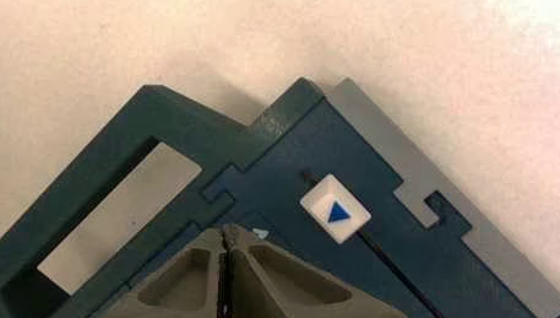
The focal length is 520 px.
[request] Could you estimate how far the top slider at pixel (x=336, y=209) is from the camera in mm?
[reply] 178 mm.
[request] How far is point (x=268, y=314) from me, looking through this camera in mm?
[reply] 94 mm.
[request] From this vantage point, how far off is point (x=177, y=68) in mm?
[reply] 269 mm.
